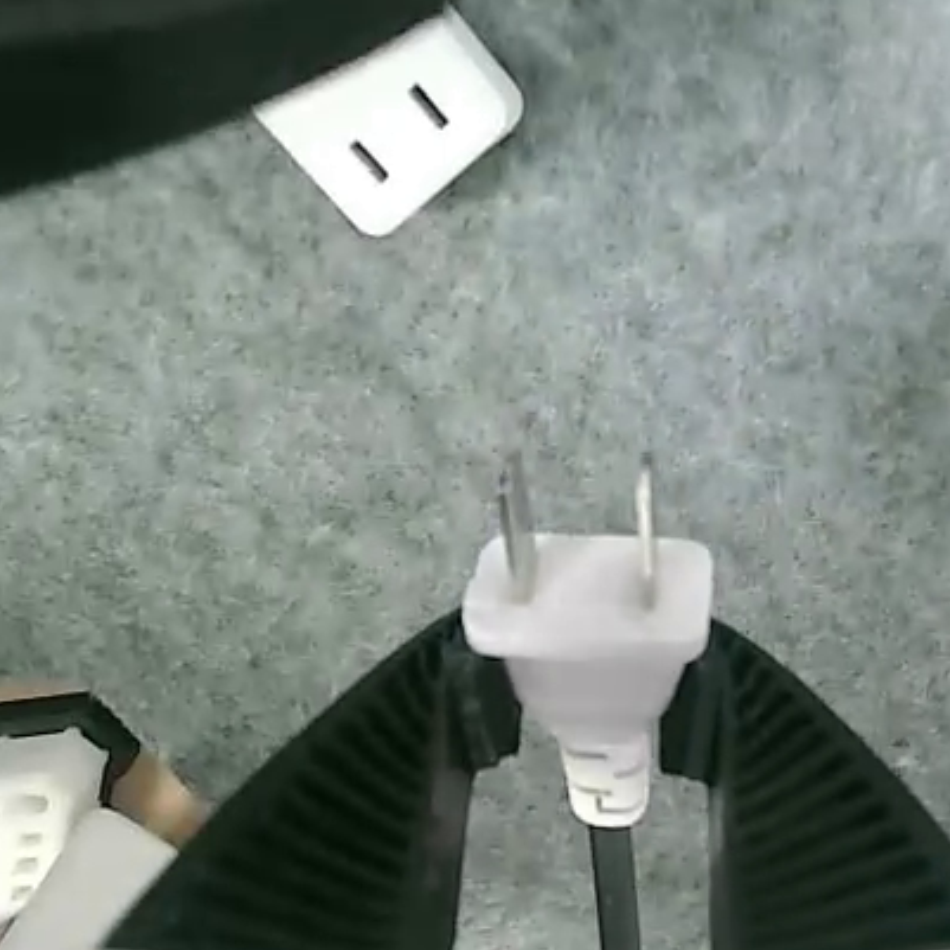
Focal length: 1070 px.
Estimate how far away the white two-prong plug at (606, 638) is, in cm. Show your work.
True size ≈ 2.7 cm
Opposite edges: (465, 594), (688, 664)
Size in pixels = sqrt((688 - 465)^2 + (664 - 594)^2) = 234 px
Distance = focal length * true size / size in pixels = 1070 * 2.7 / 234 = 12.3 cm
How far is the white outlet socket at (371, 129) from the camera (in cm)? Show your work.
True size ≈ 3.4 cm
Opposite edges: (312, 179), (480, 40)
Size in pixels = sqrt((480 - 312)^2 + (179 - 40)^2) = 218 px
Distance = focal length * true size / size in pixels = 1070 * 3.4 / 218 = 16.7 cm
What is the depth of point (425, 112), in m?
0.17
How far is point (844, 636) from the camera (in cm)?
21.9
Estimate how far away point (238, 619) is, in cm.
22.0
